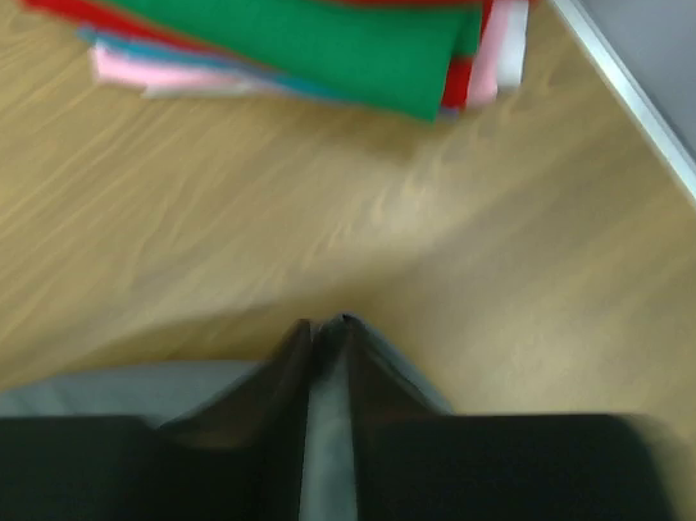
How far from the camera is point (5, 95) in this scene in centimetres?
32.2

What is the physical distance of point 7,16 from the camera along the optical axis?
0.323 m

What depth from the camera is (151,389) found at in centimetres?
30.4

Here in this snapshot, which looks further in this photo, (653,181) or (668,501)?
(653,181)

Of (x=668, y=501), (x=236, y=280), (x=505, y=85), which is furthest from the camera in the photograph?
(x=236, y=280)

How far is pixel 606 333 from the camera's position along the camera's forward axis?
29.5cm

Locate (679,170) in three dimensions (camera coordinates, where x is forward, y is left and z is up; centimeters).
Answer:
(29.5, -19.6, 5.3)

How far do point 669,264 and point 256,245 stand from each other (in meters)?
0.246

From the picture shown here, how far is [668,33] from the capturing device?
28.8 centimetres

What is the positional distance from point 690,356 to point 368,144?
228 millimetres

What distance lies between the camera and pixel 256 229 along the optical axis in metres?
0.310

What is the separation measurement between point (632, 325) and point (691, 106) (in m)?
0.132

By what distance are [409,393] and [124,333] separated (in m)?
0.272

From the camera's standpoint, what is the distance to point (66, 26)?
320 mm

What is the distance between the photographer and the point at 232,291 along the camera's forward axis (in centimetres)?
31.1

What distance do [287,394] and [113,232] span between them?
26.5 centimetres

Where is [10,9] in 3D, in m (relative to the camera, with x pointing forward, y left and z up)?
(0.322, 0.218, 0.162)

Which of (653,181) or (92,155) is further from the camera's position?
(92,155)

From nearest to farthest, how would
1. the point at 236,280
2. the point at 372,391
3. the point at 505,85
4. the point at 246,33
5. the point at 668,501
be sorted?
the point at 668,501, the point at 372,391, the point at 246,33, the point at 505,85, the point at 236,280

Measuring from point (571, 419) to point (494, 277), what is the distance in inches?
10.82

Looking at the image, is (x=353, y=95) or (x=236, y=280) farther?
(x=236, y=280)

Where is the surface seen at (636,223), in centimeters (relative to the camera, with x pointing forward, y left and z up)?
(29.4, -17.0, 2.2)

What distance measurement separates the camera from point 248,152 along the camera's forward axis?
0.311 m
